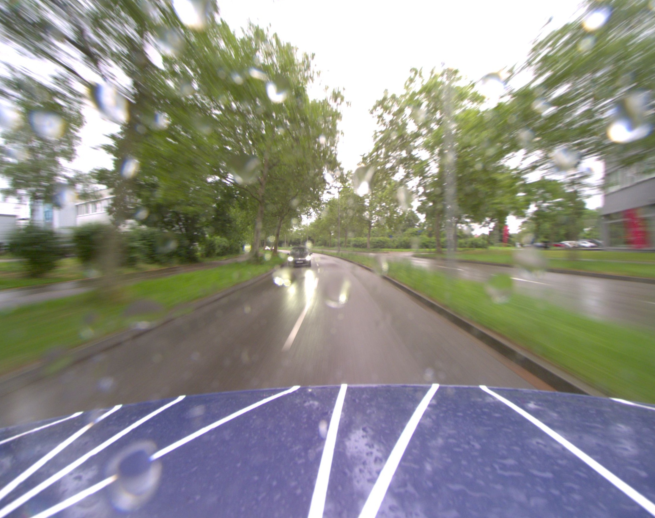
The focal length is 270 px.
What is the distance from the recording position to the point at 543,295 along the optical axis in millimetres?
8137

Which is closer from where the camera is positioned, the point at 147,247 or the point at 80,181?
the point at 147,247

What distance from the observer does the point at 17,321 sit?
6625 mm

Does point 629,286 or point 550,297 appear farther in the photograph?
point 629,286

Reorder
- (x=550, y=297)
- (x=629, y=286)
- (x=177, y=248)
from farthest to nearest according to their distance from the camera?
(x=177, y=248)
(x=629, y=286)
(x=550, y=297)

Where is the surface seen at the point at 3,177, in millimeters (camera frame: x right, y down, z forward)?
(-25601, -6519, 23088)

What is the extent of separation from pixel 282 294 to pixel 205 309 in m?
2.66

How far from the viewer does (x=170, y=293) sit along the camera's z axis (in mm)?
9496

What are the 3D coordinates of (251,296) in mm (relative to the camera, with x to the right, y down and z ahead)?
(-2695, 1340, 10074)

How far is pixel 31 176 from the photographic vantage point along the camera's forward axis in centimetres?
2259

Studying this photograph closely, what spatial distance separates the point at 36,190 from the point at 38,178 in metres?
1.60

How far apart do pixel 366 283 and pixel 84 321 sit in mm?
9079

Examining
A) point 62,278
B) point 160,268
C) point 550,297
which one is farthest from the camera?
point 160,268

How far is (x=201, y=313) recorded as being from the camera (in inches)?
305

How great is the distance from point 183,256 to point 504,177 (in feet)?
98.7

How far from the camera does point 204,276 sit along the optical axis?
48.1ft

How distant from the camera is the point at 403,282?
379 inches

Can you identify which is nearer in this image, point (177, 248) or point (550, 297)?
point (550, 297)

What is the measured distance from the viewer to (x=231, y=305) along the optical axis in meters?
8.58

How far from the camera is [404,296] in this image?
28.0ft

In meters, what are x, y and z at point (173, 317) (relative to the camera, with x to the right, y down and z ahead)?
(-3.66, 1.40, 6.82)

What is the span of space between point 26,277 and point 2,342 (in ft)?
34.4

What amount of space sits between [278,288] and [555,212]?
41826 mm
